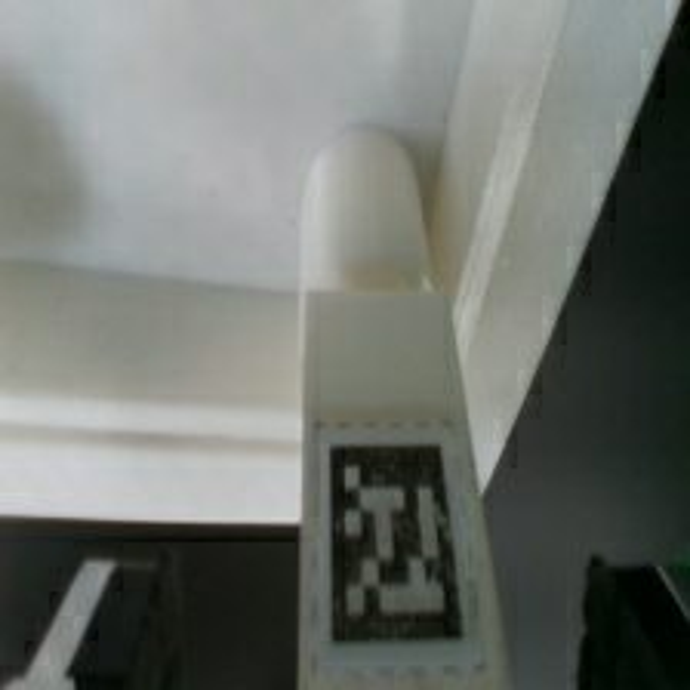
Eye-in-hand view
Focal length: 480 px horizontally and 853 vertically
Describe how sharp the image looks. The image is rather soft and low in resolution, with some blocky compression marks.
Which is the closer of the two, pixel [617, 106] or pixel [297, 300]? Pixel [617, 106]
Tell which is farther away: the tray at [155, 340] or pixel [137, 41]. The tray at [155, 340]
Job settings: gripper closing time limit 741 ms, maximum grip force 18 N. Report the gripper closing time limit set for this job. The gripper closing time limit is 741 ms.
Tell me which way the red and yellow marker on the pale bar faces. The marker is black and white, and it faces the camera.
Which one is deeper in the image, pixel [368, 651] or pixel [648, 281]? Pixel [648, 281]
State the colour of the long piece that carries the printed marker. White or off-white
